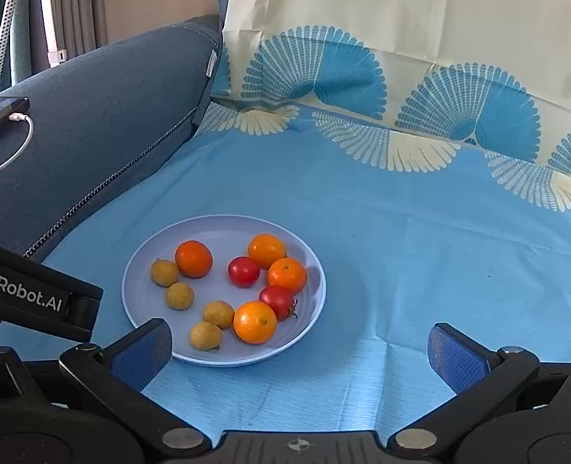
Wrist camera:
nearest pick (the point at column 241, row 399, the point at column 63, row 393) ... The point at column 63, row 393.
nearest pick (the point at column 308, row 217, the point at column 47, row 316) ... The point at column 47, row 316.
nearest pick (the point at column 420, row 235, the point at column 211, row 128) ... The point at column 420, row 235.
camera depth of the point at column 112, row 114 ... 0.455 meters.
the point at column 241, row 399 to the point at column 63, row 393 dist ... 0.236 meters.
